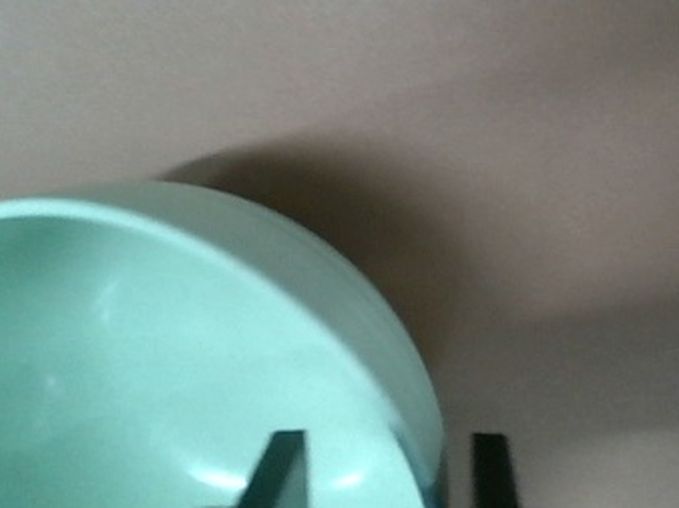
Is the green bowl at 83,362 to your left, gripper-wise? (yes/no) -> Yes.
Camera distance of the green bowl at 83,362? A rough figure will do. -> Approx. 20cm.
